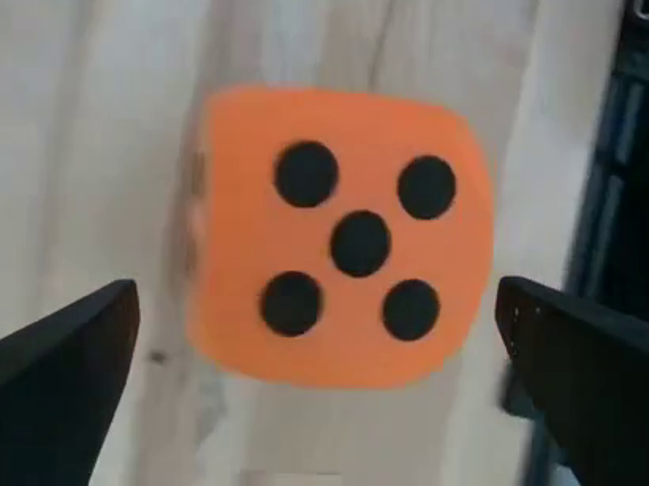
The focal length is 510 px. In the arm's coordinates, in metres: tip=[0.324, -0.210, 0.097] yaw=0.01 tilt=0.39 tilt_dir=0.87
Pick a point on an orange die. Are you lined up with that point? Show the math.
Orange die: pixel (341, 260)
Going straight down, the gripper lands at: (295, 281)
Error right in the image: about 0.010 m
Error up in the image: about 0.005 m
Image right, in the arm's axes = (cos(yaw), sin(yaw)) = (cos(0.01), sin(0.01)) = (1.000, 0.010)
Image up, in the arm's axes = (-sin(yaw), cos(yaw)) = (-0.010, 1.000)
Move = error right * image right + error up * image up = 0.010 * (1.000, 0.010) + 0.005 * (-0.010, 1.000) = (0.010, 0.005) m
New position = tip + move = (0.324, -0.210) + (0.010, 0.005) = (0.334, -0.205) m
Distance to move = sqrt(0.010^2 + 0.005^2) = 0.011 m
Lined up (within 0.02 m)? 0.011 < 0.02, so yes
